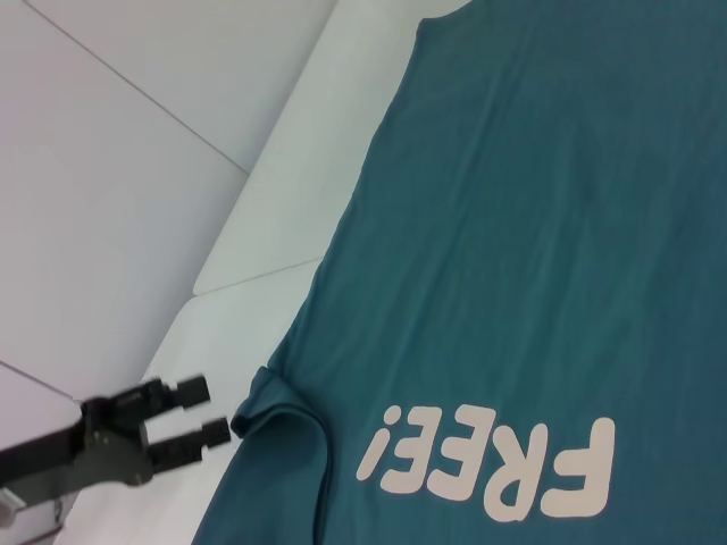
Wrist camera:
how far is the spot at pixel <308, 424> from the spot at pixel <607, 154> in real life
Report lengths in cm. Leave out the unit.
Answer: 28.3
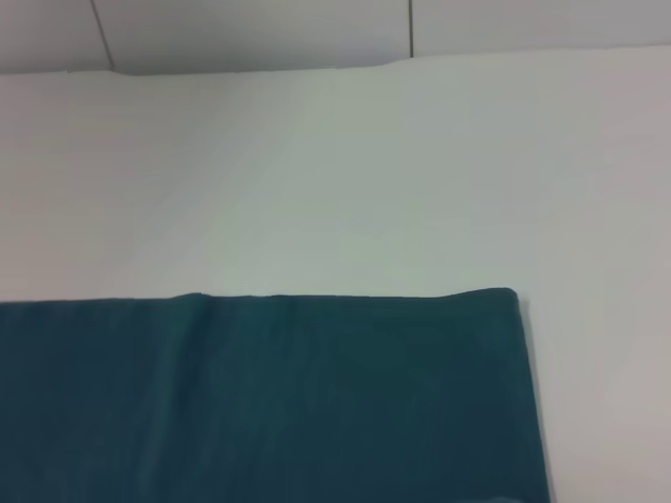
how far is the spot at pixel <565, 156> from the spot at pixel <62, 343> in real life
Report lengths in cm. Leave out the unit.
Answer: 44.5
